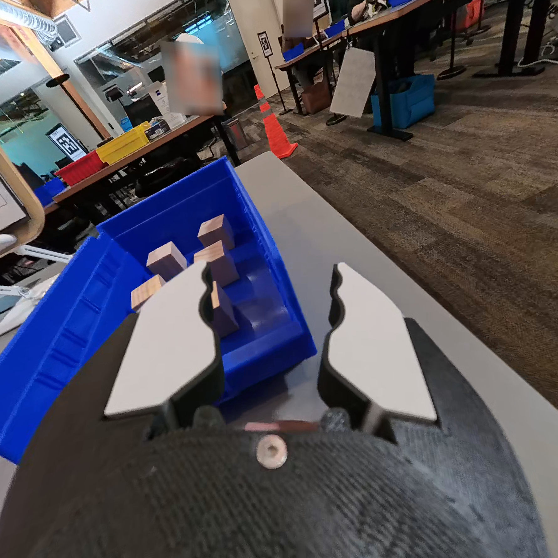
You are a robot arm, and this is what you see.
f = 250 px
- Find the distance between the grey counter near (298, 210) and the camera. Report lengths in metres. Leave out the unit.
= 0.37
- So how far away from us is the blue bin near (70, 327) in this picture? Report lengths in metres. Leave out the unit.
= 0.24
- Can you tell how far the surface at (552, 205) is from the camera? Report lengths in metres. Leave out the unit.
= 1.06
- what is distance of the surface at (496, 122) to the camera
Report lengths in metres. Leave out the unit.
= 1.67
- Which has the larger depth value, the surface at (517, 172) or the surface at (539, 29)?
= surface at (539, 29)
- Please determine whether the surface at (509, 53) is closer to the camera than the surface at (489, 24). Answer yes or no.
= yes
- Give me the range from the camera to the surface at (373, 59). Report lengths in metres. Leave out the unit.
= 1.95
- Work out how far the surface at (539, 29) is from the grey counter near (298, 210). Report lengths in metres. Leave out the unit.
= 3.06
